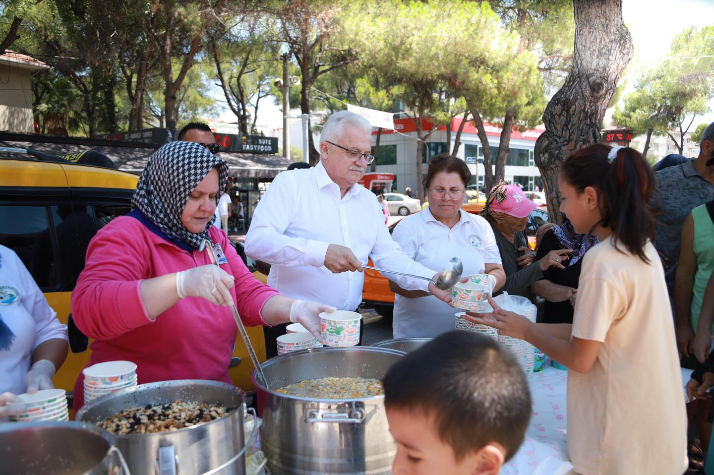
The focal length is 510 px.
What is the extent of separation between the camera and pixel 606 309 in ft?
4.94

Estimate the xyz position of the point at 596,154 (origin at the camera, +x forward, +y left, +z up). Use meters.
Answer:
(1.67, -0.79, 0.27)

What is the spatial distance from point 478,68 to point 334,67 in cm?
521

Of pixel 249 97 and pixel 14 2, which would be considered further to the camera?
pixel 249 97

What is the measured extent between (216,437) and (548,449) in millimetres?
1246

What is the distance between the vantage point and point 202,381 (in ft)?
4.70

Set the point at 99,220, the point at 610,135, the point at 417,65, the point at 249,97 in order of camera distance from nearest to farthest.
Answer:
the point at 99,220 < the point at 610,135 < the point at 417,65 < the point at 249,97

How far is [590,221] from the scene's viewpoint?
1683 mm

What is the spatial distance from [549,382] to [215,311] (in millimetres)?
1633

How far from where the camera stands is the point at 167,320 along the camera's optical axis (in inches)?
68.7

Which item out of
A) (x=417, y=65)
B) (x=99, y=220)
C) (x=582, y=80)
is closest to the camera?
(x=99, y=220)

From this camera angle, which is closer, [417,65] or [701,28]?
[417,65]

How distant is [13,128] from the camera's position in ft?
52.6

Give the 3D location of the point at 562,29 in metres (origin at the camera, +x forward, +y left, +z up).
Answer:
(14.52, -5.89, 5.96)

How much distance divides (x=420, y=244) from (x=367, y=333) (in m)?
3.91

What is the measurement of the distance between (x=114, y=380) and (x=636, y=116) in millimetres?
35653

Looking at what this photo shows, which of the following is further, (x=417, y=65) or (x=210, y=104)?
(x=210, y=104)

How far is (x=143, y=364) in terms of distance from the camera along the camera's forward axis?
1.79 m

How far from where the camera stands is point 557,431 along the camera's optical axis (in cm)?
198

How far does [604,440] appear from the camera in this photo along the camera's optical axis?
1.58 metres

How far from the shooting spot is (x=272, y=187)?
9.03ft

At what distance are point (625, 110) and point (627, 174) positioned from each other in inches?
1438

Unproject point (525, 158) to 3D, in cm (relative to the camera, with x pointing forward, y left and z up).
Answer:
(4509, -1501, 701)
